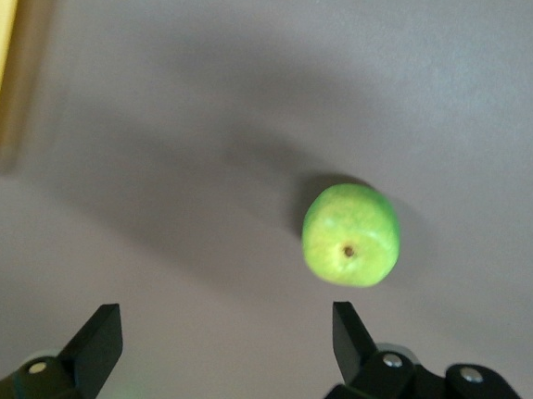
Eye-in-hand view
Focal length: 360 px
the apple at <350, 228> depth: 26 cm
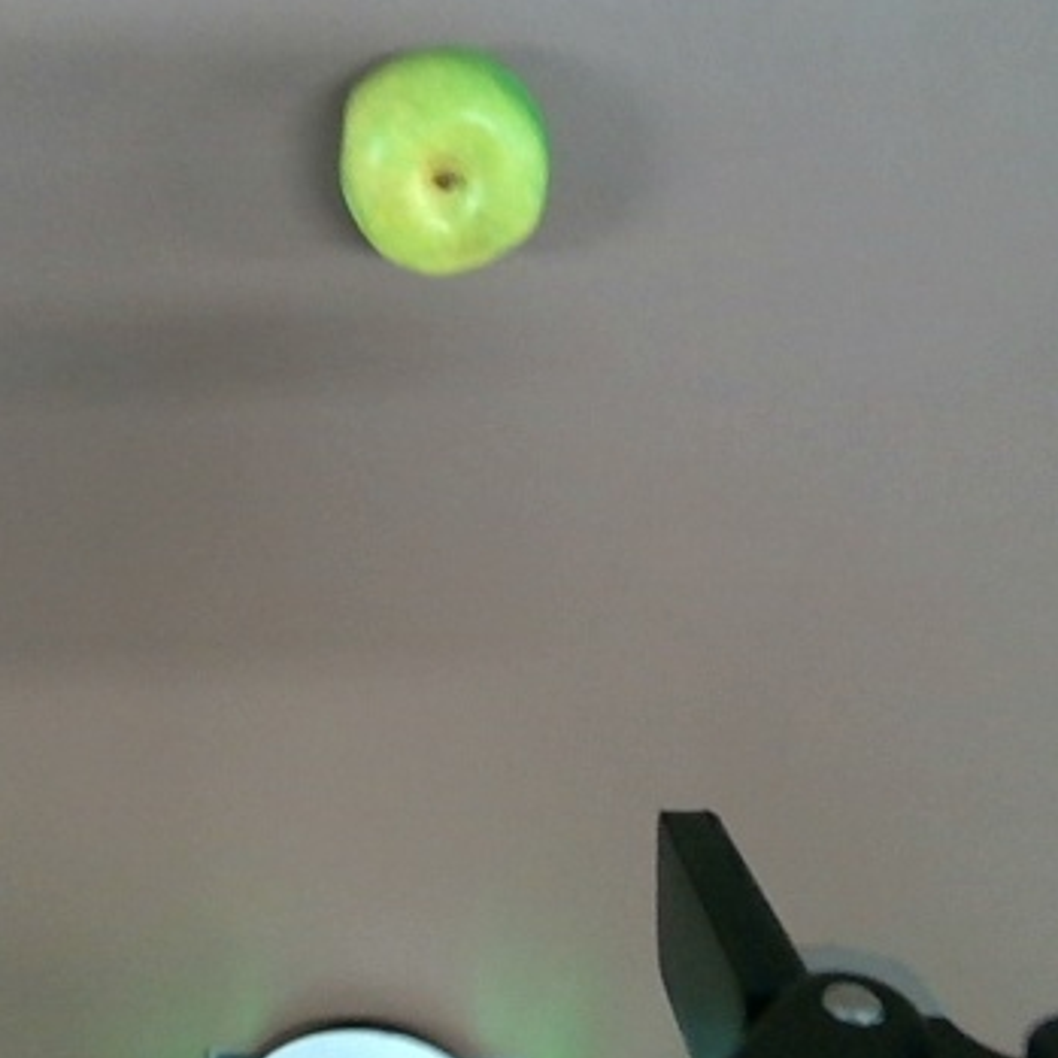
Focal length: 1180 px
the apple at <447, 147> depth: 40 cm
